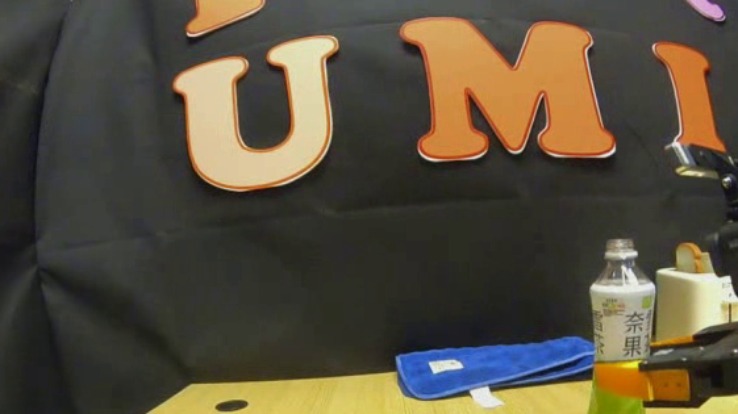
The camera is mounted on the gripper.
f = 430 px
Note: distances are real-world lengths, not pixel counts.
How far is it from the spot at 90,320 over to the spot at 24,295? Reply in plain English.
Straight-line distance, the spot at 90,320 to the spot at 24,295: 6.0 inches.
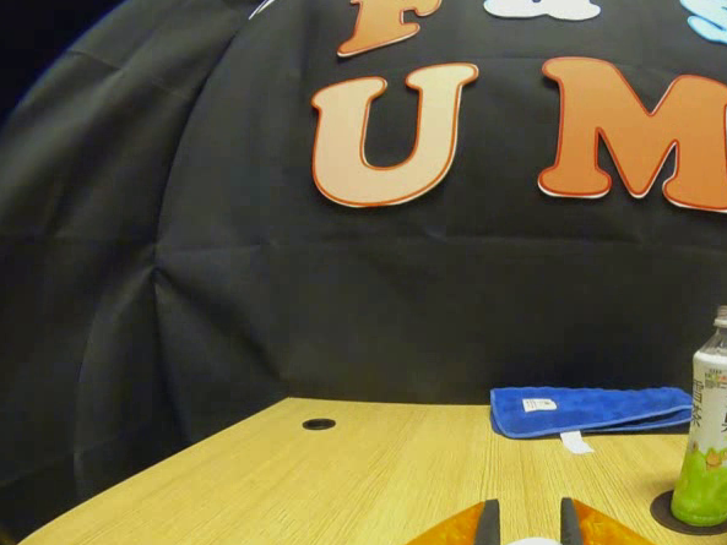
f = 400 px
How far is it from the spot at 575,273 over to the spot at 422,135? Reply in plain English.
Straight-line distance, the spot at 575,273 to the spot at 422,135: 15.3 inches.
